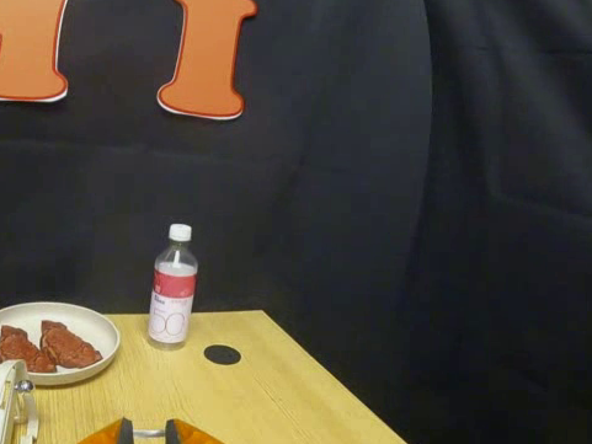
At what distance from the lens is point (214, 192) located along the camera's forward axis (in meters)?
0.70

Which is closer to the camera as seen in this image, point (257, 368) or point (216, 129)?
point (257, 368)

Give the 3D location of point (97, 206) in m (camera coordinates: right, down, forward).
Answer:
(-0.316, -0.034, 0.594)

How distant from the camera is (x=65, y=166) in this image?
0.56m

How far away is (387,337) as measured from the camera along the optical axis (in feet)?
3.01

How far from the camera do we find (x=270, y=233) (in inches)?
30.23

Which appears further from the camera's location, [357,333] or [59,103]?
[357,333]

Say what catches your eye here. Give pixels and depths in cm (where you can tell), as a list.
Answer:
- clear bottle (172,287)
- black grommet (222,354): 52.7 cm

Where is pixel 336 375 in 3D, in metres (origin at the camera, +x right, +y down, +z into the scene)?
(0.120, 0.406, 0.902)

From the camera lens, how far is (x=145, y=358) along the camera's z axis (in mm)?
471

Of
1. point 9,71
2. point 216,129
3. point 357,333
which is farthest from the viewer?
point 357,333

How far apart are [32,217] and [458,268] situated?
80.8 cm

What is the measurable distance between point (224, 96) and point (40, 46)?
1.076 feet

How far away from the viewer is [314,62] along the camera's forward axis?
2.476 ft

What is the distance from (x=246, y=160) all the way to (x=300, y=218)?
170mm

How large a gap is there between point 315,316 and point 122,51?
2.290ft

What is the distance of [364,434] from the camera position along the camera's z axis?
15.51 inches

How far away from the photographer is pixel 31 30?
1.573ft
